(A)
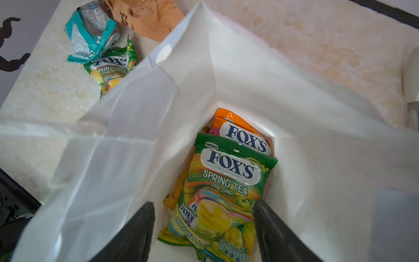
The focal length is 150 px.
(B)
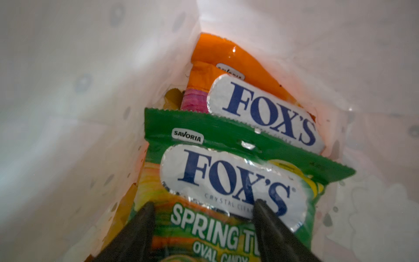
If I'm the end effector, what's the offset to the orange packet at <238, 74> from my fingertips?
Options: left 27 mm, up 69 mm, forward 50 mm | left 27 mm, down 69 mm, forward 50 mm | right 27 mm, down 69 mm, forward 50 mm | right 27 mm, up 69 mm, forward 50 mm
right 27 mm, up 69 mm, forward 50 mm
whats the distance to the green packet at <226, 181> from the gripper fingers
23 mm
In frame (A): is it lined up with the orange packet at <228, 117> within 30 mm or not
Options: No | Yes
No
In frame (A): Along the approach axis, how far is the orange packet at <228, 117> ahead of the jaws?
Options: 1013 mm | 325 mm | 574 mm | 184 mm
184 mm
